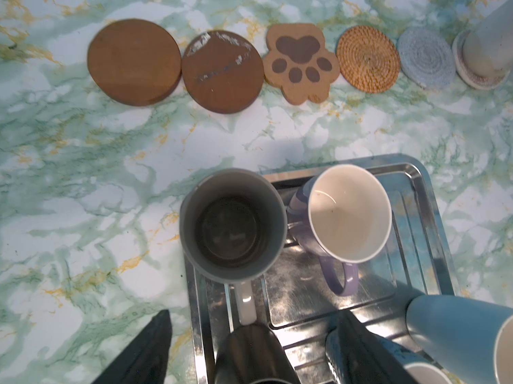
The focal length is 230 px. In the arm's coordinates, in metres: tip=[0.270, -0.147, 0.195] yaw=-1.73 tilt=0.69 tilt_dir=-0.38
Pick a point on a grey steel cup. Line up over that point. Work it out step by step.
Grey steel cup: pixel (256, 380)
Going straight down, the gripper lands at: (232, 287)
Offset right in the image: about 0.021 m
Offset up in the image: about -0.066 m
Image right, in the arm's axes = (cos(yaw), sin(yaw)) = (cos(-1.73), sin(-1.73)) = (-0.159, -0.987)
Image up, in the arm's axes = (-sin(yaw), cos(yaw)) = (0.987, -0.159)
Move = offset right * image right + offset up * image up = 0.021 * (-0.159, -0.987) + (-0.066) * (0.987, -0.159) = (-0.068, -0.010) m
Goal = tip + move = (0.270, -0.147) + (-0.068, -0.010) = (0.202, -0.157) m
Distance to move = sqrt((-0.068)^2 + (-0.010)^2) = 0.069 m
Already lined up (within 0.02 m)? 0.069 >= 0.02, so no
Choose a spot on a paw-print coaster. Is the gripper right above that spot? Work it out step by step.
Paw-print coaster: pixel (302, 67)
Going straight down, the gripper lands at: (232, 287)
Offset right in the image: about 0.106 m
Offset up in the image: about 0.261 m
Image right, in the arm's axes = (cos(yaw), sin(yaw)) = (cos(-1.73), sin(-1.73)) = (-0.159, -0.987)
Image up, in the arm's axes = (-sin(yaw), cos(yaw)) = (0.987, -0.159)
Move = offset right * image right + offset up * image up = 0.106 * (-0.159, -0.987) + 0.261 * (0.987, -0.159) = (0.241, -0.146) m
Goal = tip + move = (0.270, -0.147) + (0.241, -0.146) = (0.511, -0.293) m
Distance to move = sqrt(0.241^2 + (-0.146)^2) = 0.282 m
Lined up (within 0.02 m)? 0.282 >= 0.02, so no
